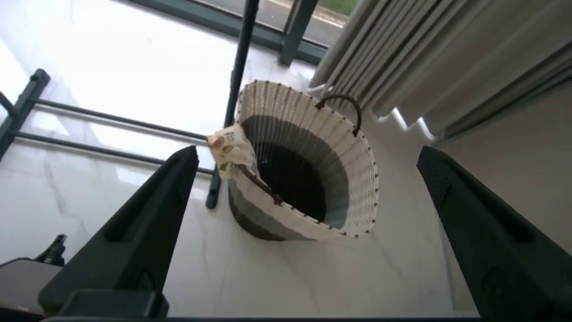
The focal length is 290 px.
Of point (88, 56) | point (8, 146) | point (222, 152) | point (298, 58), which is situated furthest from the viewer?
point (298, 58)

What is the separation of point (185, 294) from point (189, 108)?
740 millimetres

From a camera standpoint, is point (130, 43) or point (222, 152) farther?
point (130, 43)

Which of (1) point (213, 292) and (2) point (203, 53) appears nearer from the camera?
(1) point (213, 292)

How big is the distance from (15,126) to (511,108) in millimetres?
1998

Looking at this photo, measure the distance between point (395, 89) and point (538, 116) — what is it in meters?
0.58

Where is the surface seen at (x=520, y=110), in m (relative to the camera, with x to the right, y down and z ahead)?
(1.032, -0.226, 1.267)

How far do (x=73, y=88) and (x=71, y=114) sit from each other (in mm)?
125

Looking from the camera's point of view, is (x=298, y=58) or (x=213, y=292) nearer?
(x=213, y=292)

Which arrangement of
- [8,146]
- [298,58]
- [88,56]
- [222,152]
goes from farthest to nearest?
[298,58], [88,56], [8,146], [222,152]

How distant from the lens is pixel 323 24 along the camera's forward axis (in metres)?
1.44

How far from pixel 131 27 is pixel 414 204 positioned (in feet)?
5.23

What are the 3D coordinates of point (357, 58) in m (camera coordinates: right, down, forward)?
(0.312, -0.451, 1.266)

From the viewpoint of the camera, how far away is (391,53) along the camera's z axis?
120.1cm

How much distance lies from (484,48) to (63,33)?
177.6cm

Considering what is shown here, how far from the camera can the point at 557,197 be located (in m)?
1.05

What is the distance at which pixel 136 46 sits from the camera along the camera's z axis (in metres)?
1.30

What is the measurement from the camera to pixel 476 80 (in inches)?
52.47

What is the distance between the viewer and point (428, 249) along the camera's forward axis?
134.9cm

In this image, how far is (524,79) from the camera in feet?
4.30

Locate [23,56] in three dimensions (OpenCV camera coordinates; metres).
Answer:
(-1.033, -0.412, 1.116)

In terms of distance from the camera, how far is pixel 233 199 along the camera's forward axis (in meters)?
0.98

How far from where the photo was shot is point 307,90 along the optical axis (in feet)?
4.94
